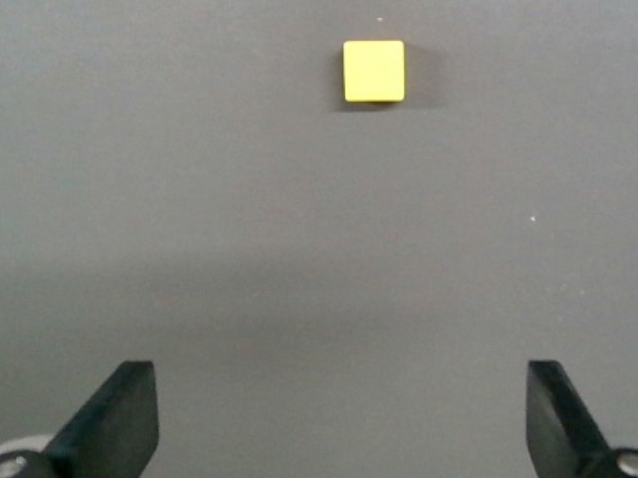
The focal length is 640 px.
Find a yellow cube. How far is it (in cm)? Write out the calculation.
Location: (375, 63)
Edge pixels: (374, 41), (374, 102)
Size in pixels = 102 - 41 = 61 px
Physical size ≈ 5.1 cm
Distance = focal length * physical size / size in pixels = 640 * 5.1 / 61 = 53.5 cm
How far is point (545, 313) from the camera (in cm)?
60.8
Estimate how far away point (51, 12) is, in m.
0.59
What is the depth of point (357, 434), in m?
0.64
